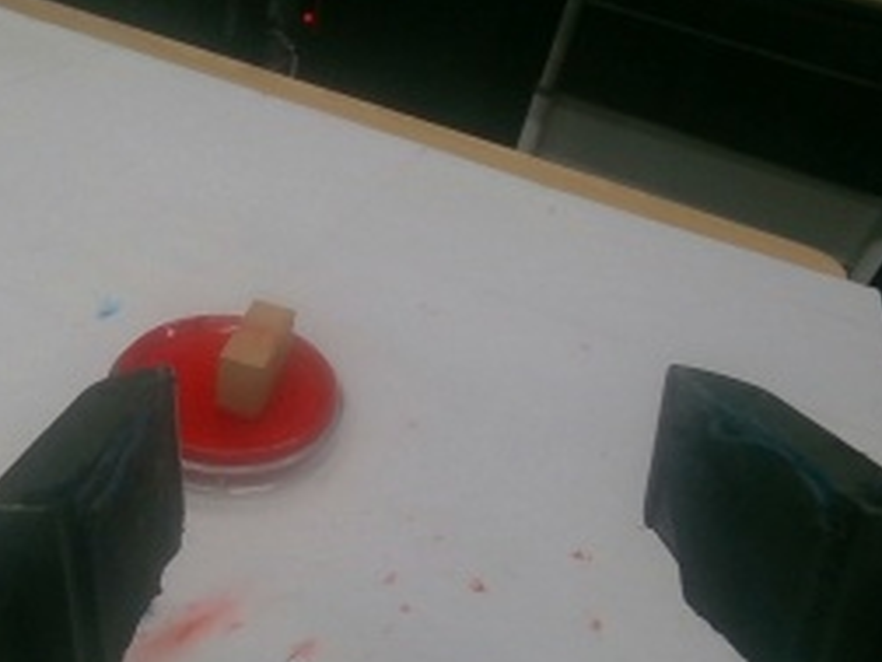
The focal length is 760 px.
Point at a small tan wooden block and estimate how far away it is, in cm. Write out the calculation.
Pixel: (257, 352)
Endpoints: (232, 412), (272, 307)
Span in pixels = sqrt((272 - 232)^2 + (412 - 307)^2) = 112 px
Real span: about 3.9 cm
Depth = focal length * real span / span in pixels = 760 * 3.9 / 112 = 26.5 cm
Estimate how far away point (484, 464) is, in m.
0.274
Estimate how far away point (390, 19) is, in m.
1.761
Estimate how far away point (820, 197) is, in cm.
147.7
